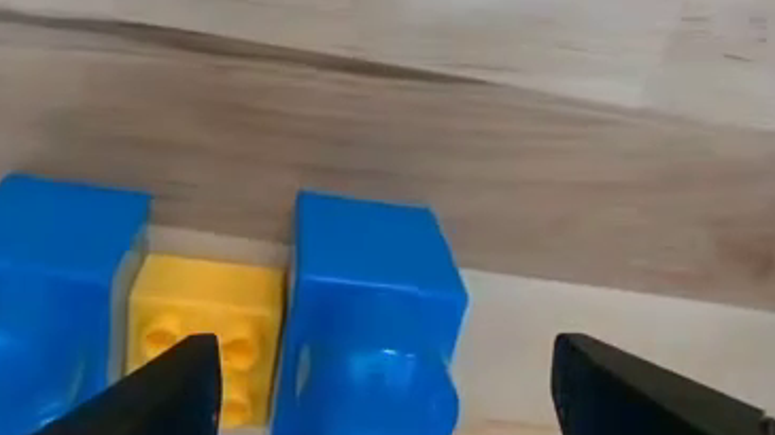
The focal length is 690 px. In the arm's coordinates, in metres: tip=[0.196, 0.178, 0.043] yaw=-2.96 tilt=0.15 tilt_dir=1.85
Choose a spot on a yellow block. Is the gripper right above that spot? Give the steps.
Yellow block: pixel (196, 296)
Going straight down, the gripper lands at: (387, 298)
Gap right in the picture: about -0.039 m
Gap up in the picture: about -0.012 m
Picture right, in the arm's axes = (cos(yaw), sin(yaw)) = (cos(-2.96), sin(-2.96)) = (-0.984, -0.181)
Picture up, in the arm's axes = (-sin(yaw), cos(yaw)) = (0.181, -0.984)
Move = gap right * picture right + gap up * picture up = -0.039 * (-0.984, -0.181) + (-0.012) * (0.181, -0.984) = (0.036, 0.019) m
Target = tip + move = (0.196, 0.178) + (0.036, 0.019) = (0.232, 0.197) m
Length of the move = sqrt(0.036^2 + 0.019^2) = 0.041 m
Lined up (within 0.02 m)? 0.041 >= 0.02, so no
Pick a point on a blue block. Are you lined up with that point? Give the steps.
Blue block: pixel (30, 266)
Going straight down, the gripper lands at: (387, 298)
Gap right in the picture: about -0.063 m
Gap up in the picture: about 0.008 m
Picture right, in the arm's axes = (cos(yaw), sin(yaw)) = (cos(-2.96), sin(-2.96)) = (-0.984, -0.181)
Picture up, in the arm's axes = (-sin(yaw), cos(yaw)) = (0.181, -0.984)
Move = gap right * picture right + gap up * picture up = -0.063 * (-0.984, -0.181) + 0.008 * (0.181, -0.984) = (0.063, 0.004) m
Target = tip + move = (0.196, 0.178) + (0.063, 0.004) = (0.259, 0.182) m
Length of the move = sqrt(0.063^2 + 0.004^2) = 0.063 m
Lined up (within 0.02 m)? 0.063 >= 0.02, so no
